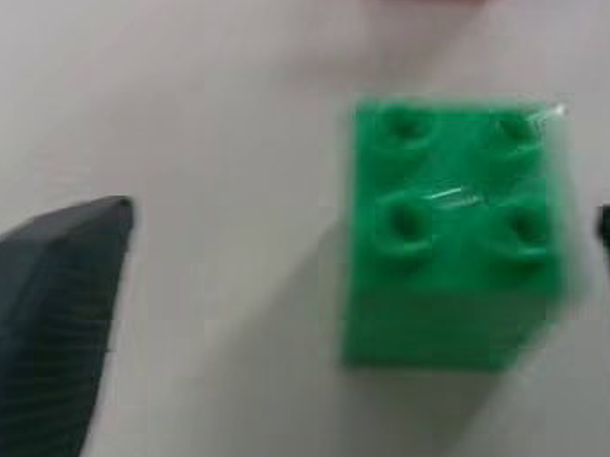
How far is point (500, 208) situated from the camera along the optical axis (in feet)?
0.316

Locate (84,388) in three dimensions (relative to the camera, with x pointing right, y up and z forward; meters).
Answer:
(-0.025, -0.018, 0.081)

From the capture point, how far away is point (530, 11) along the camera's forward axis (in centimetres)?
15.8

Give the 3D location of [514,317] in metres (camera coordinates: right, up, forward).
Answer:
(0.030, -0.013, 0.100)

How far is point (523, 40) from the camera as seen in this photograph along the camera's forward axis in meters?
0.155

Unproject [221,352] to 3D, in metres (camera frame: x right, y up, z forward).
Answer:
(-0.014, -0.021, 0.124)

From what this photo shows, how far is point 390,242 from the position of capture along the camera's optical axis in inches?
3.71

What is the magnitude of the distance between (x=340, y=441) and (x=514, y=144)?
5.5 centimetres

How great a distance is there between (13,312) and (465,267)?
0.057 m

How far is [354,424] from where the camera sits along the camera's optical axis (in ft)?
0.388

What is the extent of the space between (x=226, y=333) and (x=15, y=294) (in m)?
0.060

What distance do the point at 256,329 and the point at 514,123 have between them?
57 millimetres

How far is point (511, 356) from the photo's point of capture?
11.4cm

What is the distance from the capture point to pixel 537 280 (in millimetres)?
93

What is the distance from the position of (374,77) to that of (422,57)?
0.039 feet

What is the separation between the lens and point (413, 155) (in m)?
0.101

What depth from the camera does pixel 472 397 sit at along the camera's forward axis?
0.388ft
